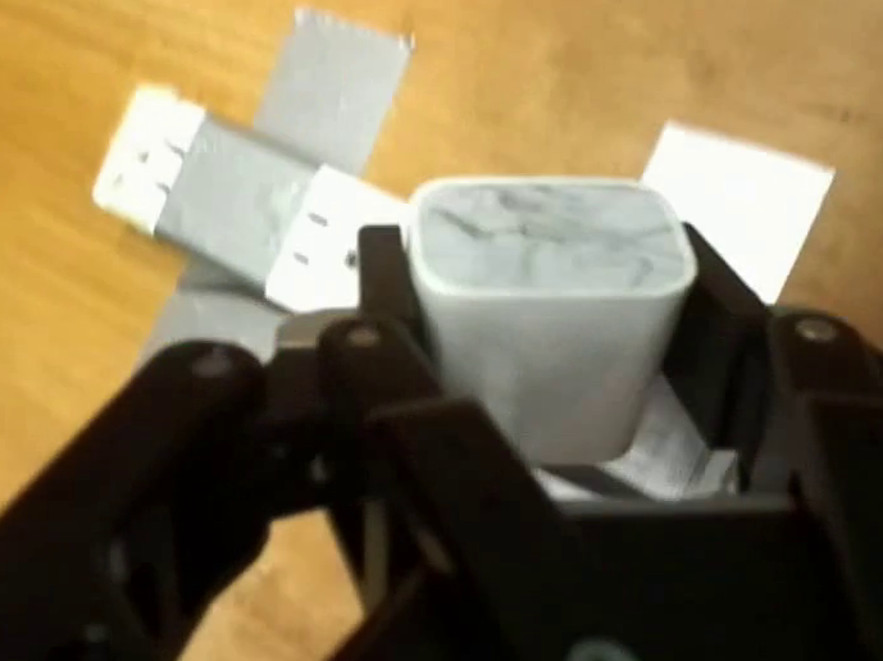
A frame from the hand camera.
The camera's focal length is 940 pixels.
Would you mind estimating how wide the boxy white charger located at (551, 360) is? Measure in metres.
about 0.038 m
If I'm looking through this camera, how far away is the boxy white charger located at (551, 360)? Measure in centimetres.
about 14.7 cm
